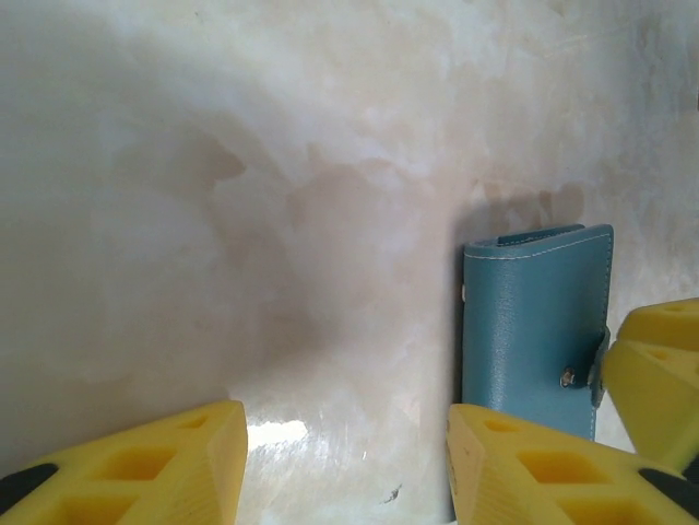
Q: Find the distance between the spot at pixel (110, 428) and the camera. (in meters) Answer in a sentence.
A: Measured from the camera, the spot at pixel (110, 428) is 0.078 m away.
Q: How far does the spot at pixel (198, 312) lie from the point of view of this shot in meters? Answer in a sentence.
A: The camera depth at the spot at pixel (198, 312) is 0.086 m.
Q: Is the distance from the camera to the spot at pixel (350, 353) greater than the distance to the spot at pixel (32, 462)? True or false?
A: true
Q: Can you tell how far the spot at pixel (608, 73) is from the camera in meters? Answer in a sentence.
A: Along the camera's viewing axis, the spot at pixel (608, 73) is 0.188 m out.
